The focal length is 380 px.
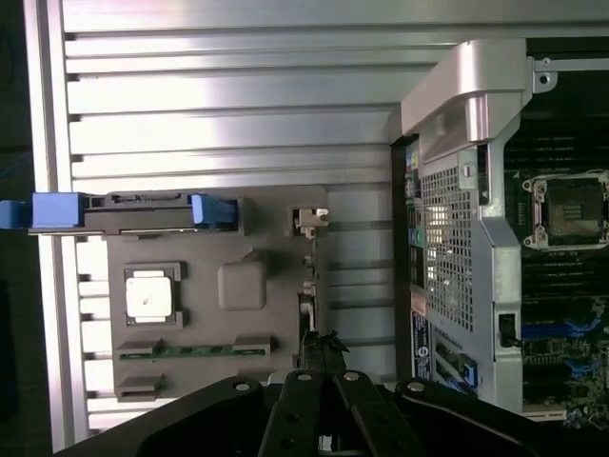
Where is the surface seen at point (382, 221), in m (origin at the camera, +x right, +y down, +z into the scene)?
(0.080, -0.012, 0.383)

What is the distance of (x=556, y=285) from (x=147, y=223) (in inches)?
14.88

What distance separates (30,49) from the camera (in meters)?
0.370

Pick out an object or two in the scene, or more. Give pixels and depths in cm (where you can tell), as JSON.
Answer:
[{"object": "gpu", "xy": [308, 286]}, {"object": "grey moulded plastic holder", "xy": [242, 286], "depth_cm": 23.4}]

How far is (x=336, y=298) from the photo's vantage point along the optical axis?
0.384 m

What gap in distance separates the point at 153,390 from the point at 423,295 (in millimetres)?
266

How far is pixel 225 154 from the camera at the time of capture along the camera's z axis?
377mm

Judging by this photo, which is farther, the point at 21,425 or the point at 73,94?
the point at 21,425

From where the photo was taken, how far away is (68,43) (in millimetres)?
370

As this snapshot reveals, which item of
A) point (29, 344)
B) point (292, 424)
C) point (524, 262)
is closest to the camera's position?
point (292, 424)

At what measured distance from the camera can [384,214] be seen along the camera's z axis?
0.383m

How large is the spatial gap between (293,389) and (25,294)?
141.6cm

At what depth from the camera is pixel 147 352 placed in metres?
0.350

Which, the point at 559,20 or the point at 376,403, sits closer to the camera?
the point at 376,403

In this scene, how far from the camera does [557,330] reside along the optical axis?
0.368 meters

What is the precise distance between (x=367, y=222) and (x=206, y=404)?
0.310m

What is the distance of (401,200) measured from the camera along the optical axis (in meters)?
0.365

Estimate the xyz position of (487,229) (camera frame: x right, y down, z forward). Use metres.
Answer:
(0.110, -0.002, 0.223)
